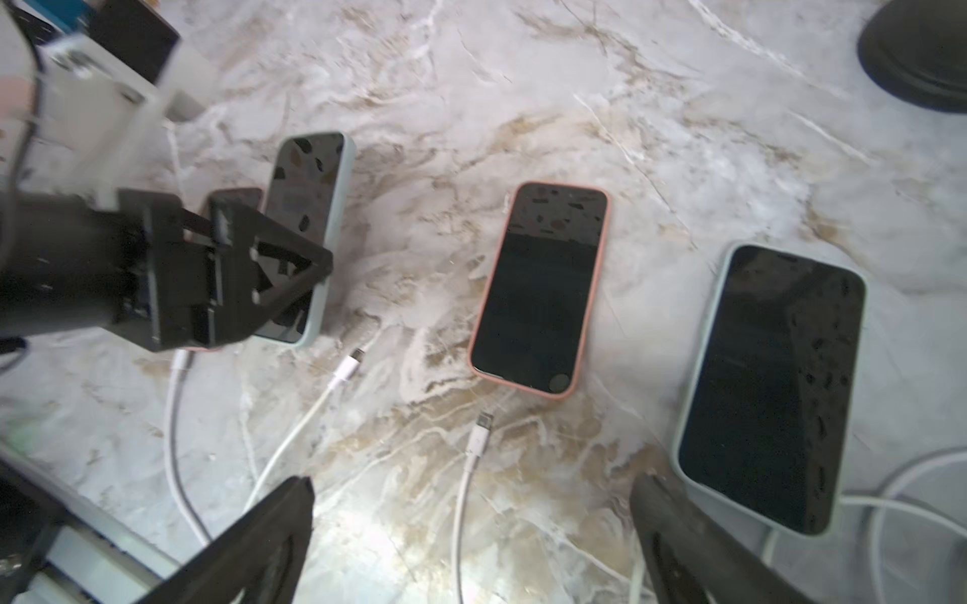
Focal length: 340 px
**Question:** What's the distance from my viewpoint to the bigger pale-cased phone located at (775, 386) in centimeters? A rough figure will do.
**Answer:** 19 centimeters

**Question:** I'm about to grab the pink-cased phone located at (542, 288). How wide is it in centimeters? A rough figure will do.
**Answer:** 7 centimeters

**Question:** How much length does the pink-cased phone located at (542, 288) have in centimeters? A rough figure will do.
**Answer:** 15 centimeters

**Question:** Between the pink-cased phone located at (542, 288) and the bigger pale-cased phone located at (775, 386), what's the distance in centimeters? A rough figure will do.
**Answer:** 14 centimeters

**Question:** the grey marble tabletop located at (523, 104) vs the pink-cased phone located at (542, 288), which is further away
**Answer:** the grey marble tabletop

